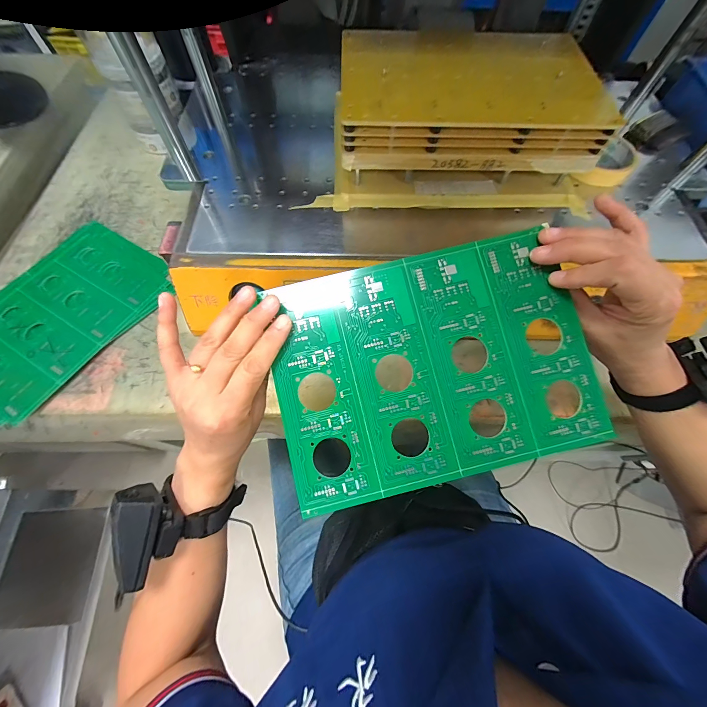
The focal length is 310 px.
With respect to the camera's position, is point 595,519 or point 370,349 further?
point 595,519

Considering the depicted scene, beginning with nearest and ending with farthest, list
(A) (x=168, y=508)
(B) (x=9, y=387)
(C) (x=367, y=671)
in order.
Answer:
(C) (x=367, y=671), (A) (x=168, y=508), (B) (x=9, y=387)

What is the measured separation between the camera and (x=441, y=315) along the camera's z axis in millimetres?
236

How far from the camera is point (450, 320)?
9.27 inches

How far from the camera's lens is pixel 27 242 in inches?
18.66

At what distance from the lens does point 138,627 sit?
0.261 metres

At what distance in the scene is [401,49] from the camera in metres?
0.381

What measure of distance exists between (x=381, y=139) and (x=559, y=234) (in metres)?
0.224

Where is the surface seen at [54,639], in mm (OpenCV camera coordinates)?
(-512, 490, 524)

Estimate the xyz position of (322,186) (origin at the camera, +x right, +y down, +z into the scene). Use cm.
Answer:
(-4.1, -22.1, 40.3)

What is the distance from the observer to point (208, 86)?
19.55 inches

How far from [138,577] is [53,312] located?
0.377 meters

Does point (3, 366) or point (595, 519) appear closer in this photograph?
point (3, 366)

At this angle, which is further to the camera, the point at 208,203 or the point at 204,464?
the point at 208,203

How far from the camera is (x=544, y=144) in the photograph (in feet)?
1.137

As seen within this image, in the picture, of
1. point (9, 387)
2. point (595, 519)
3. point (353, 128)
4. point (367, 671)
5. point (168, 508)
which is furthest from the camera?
point (595, 519)

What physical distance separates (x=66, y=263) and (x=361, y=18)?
76.2 cm

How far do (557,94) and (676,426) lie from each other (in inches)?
14.35

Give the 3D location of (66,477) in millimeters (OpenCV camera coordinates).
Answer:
(-1014, 437, 1079)

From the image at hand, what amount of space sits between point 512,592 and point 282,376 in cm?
21.5

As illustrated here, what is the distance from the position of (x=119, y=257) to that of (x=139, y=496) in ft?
1.277

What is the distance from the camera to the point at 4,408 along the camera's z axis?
356mm

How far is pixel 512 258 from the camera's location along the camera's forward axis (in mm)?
242
